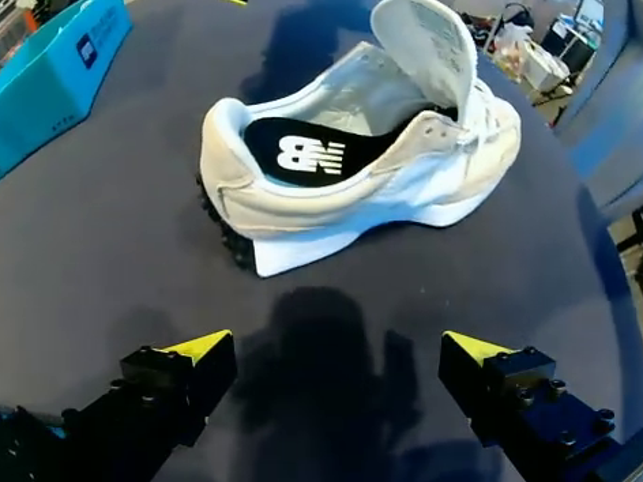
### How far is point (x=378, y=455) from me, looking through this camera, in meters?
About 0.165 meters

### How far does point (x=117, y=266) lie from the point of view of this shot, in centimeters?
About 21.6 centimeters

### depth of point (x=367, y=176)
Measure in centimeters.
About 14.5 centimeters

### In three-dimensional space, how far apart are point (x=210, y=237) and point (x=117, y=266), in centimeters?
About 10.0 centimeters

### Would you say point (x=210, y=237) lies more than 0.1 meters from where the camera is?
Yes

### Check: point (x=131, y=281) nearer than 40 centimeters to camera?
Yes

